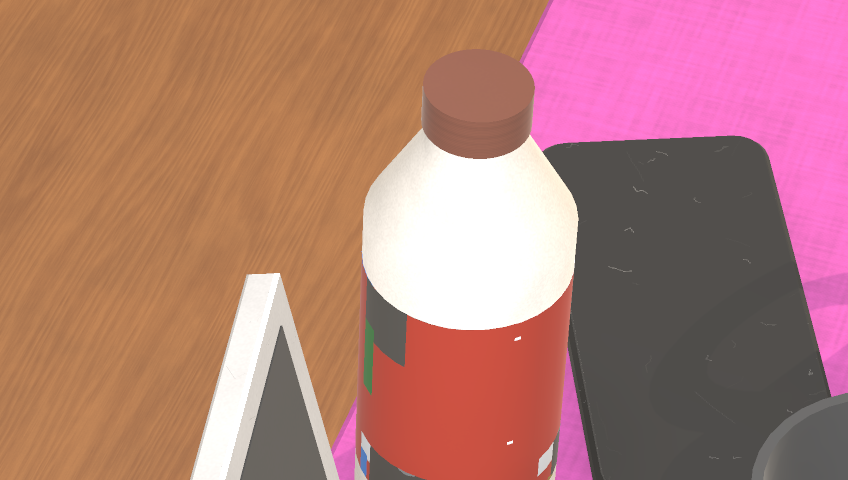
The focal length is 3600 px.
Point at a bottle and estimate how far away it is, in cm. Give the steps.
Position in the image: (465, 288)
Endpoints: (361, 262), (573, 269)
Apparent size = sqrt((573 - 361)^2 + (269 - 262)^2) = 212 px
Physical size ≈ 5.9 cm
Distance from the camera = focal length * physical size / apparent size = 3600 * 5.9 / 212 = 100.2 cm
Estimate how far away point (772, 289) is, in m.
1.12
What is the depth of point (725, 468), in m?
1.06
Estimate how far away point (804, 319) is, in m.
1.11
